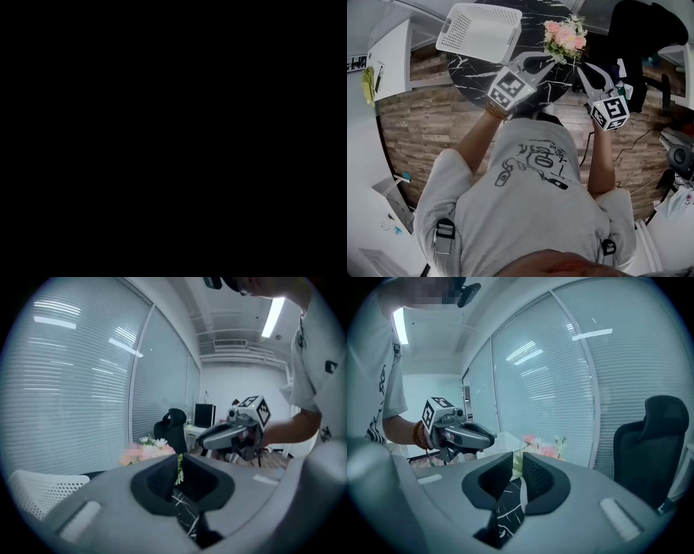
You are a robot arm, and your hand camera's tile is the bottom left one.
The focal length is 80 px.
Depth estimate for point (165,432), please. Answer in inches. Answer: ~20.9 in
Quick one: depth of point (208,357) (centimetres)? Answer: ~260.9 cm
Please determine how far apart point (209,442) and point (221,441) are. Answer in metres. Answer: ~0.024 m
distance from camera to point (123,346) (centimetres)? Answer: ~53.1 cm
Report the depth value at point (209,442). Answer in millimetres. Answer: ~140 mm
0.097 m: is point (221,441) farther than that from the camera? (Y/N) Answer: Y
